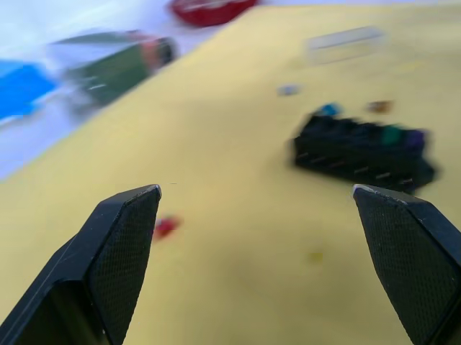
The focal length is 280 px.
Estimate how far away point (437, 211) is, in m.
0.07
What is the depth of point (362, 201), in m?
0.10
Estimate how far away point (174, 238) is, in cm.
20.6
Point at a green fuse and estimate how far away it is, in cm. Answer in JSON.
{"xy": [391, 136], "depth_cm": 20.3}
